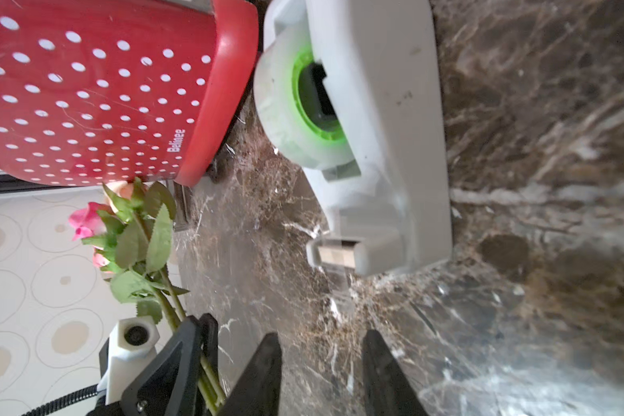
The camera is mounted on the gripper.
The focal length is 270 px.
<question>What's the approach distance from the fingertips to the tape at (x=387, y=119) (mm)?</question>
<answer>28 mm</answer>
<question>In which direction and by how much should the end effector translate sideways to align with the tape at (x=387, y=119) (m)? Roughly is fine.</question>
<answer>right: 0.02 m</answer>
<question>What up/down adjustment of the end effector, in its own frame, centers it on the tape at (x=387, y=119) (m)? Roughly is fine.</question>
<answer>up: 0.07 m</answer>
